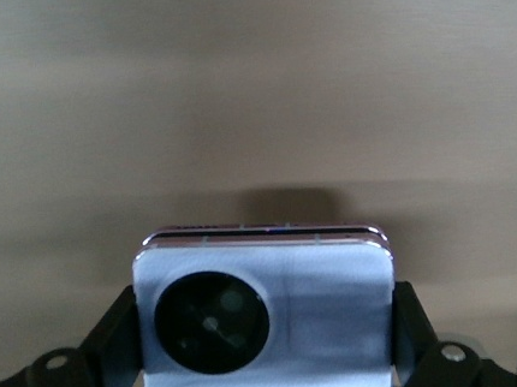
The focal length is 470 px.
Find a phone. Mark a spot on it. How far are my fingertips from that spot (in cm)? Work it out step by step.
Where the fingertips would meet: at (269, 296), depth ≈ 16.4 cm
Phone: at (266, 320), depth ≈ 12.8 cm
Ahead = object depth - fingertip depth = 12.8 - 16.4 = -3.6 cm
Right of the fingertips ≈ 0.2 cm
Down from the fingertips ≈ -0.6 cm
Total distance = √(ahead² + right² + down²) = √((-3.6)² + 0.2² + (-0.6)²) = 3.7 cm
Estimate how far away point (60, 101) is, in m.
0.155
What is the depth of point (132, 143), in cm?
15.9
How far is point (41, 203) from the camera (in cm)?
16.6
